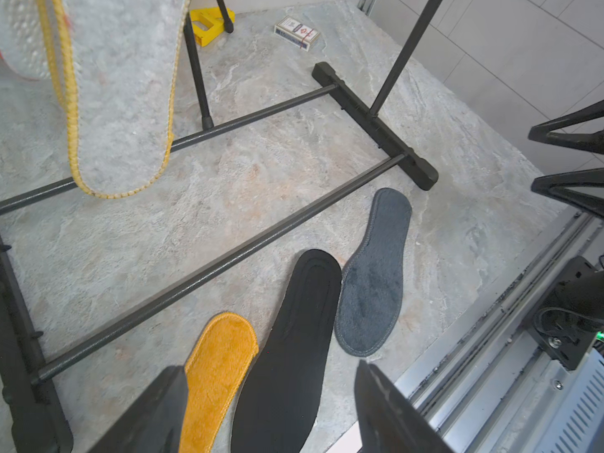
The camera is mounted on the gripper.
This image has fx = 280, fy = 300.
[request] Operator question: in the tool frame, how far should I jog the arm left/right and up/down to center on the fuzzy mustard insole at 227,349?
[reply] 48 mm to the left and 162 mm down
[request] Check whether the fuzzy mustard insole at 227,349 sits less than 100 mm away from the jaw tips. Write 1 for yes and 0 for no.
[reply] 0
